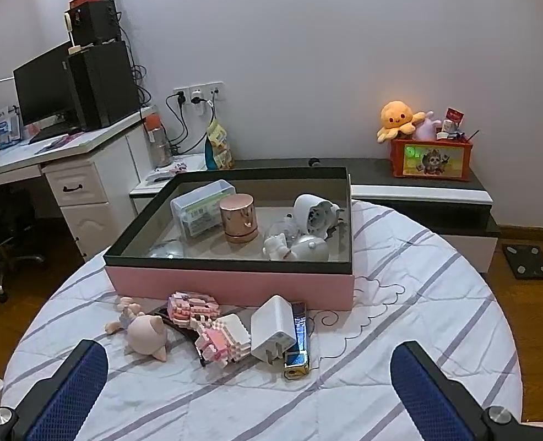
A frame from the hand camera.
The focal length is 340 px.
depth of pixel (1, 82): 1625 millimetres
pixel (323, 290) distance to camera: 324 millimetres
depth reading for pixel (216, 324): 296 millimetres
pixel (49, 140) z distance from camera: 1398 millimetres
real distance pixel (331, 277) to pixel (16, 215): 1955 millimetres
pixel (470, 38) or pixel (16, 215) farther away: pixel (16, 215)
